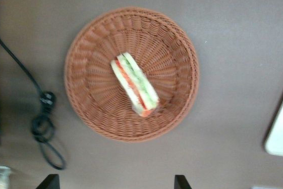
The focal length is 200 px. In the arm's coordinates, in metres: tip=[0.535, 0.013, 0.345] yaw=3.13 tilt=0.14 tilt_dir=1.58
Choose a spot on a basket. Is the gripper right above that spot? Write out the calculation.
Basket: at (97, 51)
Spot straight below the gripper: (126, 95)
Offset right in the picture ≈ -0.065 m
Offset up in the picture ≈ 0.101 m
Picture right, in the arm's axes = (cos(yaw), sin(yaw)) = (cos(3.13), sin(3.13)) = (-1.000, 0.012)
Picture up, in the arm's axes = (-sin(yaw), cos(yaw)) = (-0.012, -1.000)
Move = offset right * picture right + offset up * picture up = -0.065 * (-1.000, 0.012) + 0.101 * (-0.012, -1.000) = (0.064, -0.102) m
Goal = tip + move = (0.535, 0.013) + (0.064, -0.102) = (0.599, -0.089) m
Distance to move = sqrt(0.064^2 + (-0.102)^2) = 0.120 m
Lined up (within 0.02 m)? 0.120 >= 0.02, so no
